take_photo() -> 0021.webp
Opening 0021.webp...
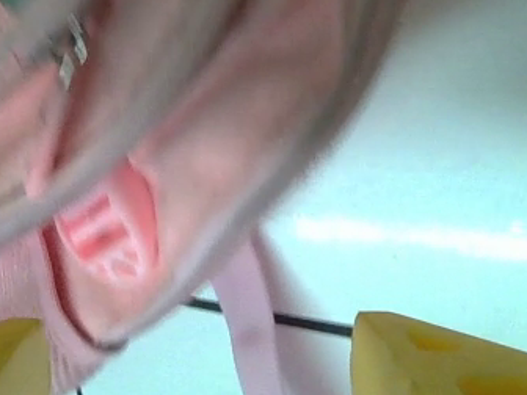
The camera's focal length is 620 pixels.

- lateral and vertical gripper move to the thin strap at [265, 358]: right 0.9 inches and down 3.0 inches
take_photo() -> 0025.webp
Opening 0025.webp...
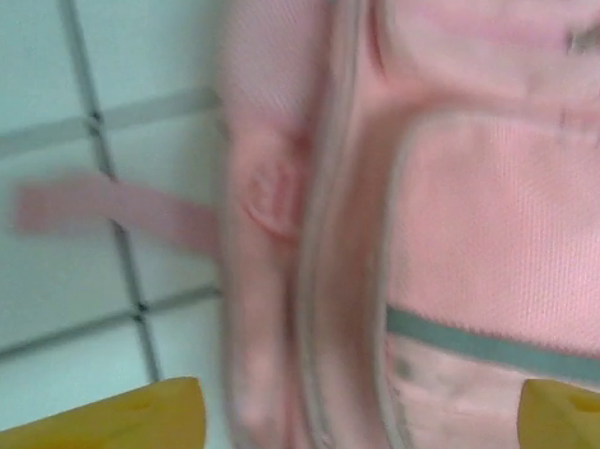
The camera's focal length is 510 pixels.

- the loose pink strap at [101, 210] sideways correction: left 4.8 inches
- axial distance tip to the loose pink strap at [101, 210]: 5.8 inches
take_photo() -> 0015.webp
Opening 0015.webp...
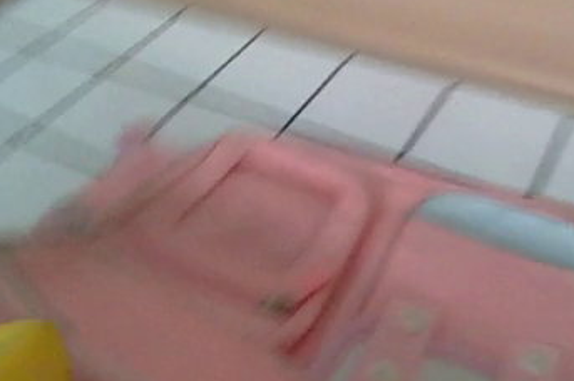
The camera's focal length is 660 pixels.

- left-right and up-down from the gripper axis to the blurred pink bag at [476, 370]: right 1.7 inches and down 6.3 inches
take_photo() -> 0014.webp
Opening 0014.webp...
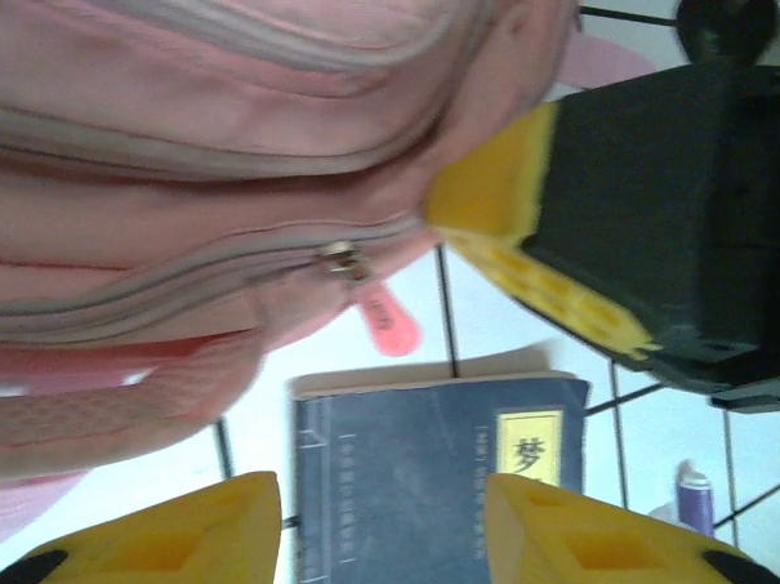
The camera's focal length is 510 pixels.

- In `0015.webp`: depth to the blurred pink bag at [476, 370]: 11.4 inches
